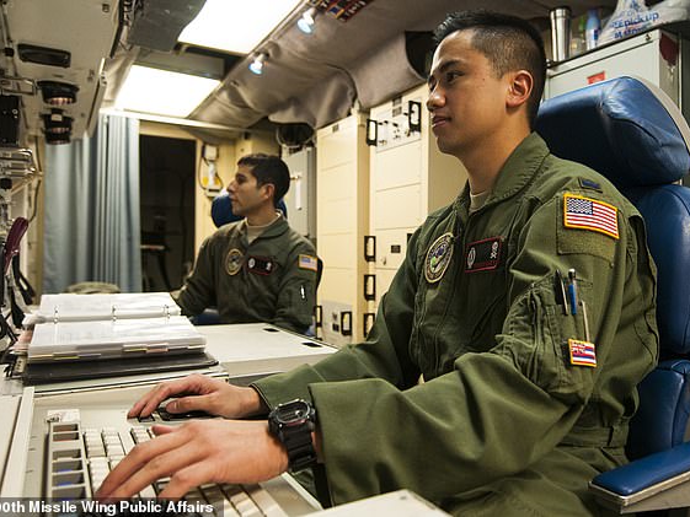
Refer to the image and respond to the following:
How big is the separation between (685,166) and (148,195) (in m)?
5.06

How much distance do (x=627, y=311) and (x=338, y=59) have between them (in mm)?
2982

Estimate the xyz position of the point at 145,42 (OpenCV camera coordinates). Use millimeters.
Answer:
(-906, -987, 2475)

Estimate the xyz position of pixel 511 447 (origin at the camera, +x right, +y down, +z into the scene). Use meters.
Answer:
(0.22, 0.25, 0.69)

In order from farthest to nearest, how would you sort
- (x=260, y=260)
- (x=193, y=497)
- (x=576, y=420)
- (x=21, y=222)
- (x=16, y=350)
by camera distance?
(x=260, y=260) → (x=21, y=222) → (x=16, y=350) → (x=576, y=420) → (x=193, y=497)

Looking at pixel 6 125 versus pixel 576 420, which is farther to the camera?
pixel 6 125

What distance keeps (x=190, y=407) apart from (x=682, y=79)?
7.03 feet

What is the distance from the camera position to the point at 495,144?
109 centimetres

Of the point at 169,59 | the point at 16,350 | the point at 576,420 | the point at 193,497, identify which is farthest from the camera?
the point at 169,59

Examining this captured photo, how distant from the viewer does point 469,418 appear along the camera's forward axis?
2.26 feet

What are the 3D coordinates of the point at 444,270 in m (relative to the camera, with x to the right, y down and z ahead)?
(0.20, 0.02, 1.06)

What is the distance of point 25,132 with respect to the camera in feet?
8.29

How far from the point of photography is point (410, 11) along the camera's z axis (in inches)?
109

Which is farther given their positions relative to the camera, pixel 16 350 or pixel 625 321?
pixel 16 350

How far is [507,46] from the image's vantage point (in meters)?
1.12

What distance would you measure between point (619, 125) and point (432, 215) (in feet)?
1.54

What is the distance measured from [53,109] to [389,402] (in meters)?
2.30

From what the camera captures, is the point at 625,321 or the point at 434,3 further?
the point at 434,3

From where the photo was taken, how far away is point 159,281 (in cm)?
535

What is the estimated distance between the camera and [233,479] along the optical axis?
1.94 ft

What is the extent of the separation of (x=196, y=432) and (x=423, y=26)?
110 inches

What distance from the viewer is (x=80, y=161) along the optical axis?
4549 millimetres

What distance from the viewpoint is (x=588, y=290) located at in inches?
30.6
